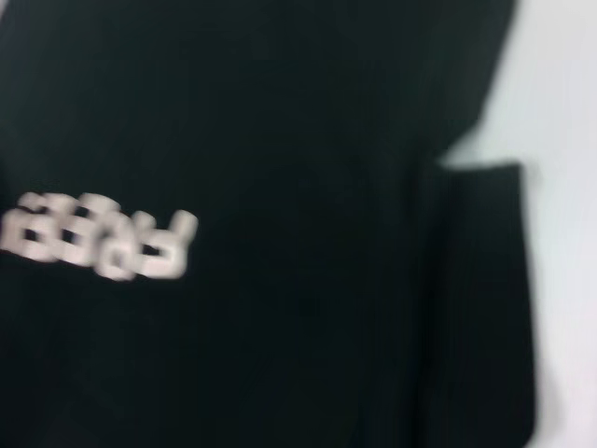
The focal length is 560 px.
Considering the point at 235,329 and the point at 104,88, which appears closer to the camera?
the point at 235,329

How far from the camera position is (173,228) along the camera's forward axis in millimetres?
380

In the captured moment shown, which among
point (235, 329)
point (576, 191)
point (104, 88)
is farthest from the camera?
point (104, 88)

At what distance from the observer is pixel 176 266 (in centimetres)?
36.7

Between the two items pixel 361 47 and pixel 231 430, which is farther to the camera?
pixel 361 47

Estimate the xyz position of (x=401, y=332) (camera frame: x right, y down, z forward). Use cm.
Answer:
(5.0, 5.5, 29.1)

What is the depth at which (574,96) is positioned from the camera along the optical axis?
0.977 feet

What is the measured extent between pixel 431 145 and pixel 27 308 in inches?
11.94

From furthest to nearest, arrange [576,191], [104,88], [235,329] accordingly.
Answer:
[104,88]
[235,329]
[576,191]

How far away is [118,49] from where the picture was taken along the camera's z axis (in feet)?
1.574

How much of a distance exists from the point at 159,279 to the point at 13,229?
0.158m

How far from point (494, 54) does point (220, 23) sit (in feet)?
0.702

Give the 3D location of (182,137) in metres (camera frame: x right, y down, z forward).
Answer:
(-0.088, -0.063, 0.409)

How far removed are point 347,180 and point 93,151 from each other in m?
0.221

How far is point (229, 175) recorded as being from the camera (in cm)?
37.8

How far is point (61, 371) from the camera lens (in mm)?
374

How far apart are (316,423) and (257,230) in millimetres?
120

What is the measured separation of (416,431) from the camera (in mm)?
272

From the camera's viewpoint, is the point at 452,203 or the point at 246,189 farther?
the point at 246,189

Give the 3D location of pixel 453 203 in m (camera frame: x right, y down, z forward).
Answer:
(0.081, -0.012, 0.304)

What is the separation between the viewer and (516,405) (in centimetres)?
25.8

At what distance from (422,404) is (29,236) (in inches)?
12.67

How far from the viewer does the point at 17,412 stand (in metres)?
0.377
